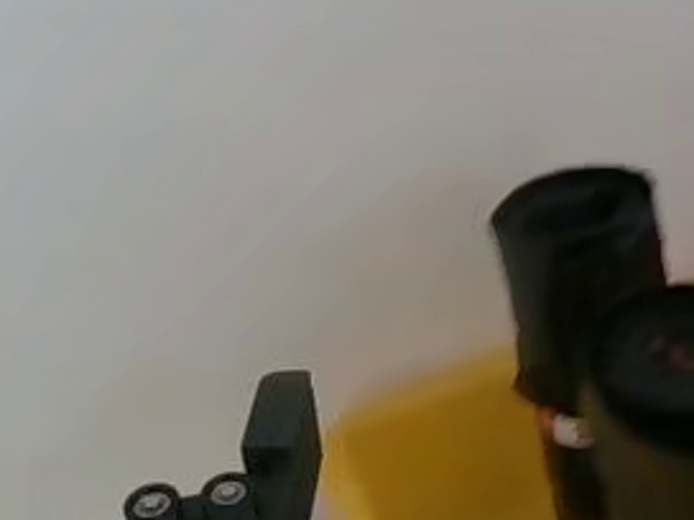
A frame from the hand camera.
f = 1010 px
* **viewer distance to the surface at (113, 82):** 322 millimeters
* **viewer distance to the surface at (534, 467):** 394 millimeters
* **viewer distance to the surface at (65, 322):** 346 millimeters
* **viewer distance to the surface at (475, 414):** 384 millimeters
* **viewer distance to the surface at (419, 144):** 356 millimeters
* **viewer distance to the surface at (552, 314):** 276 millimeters
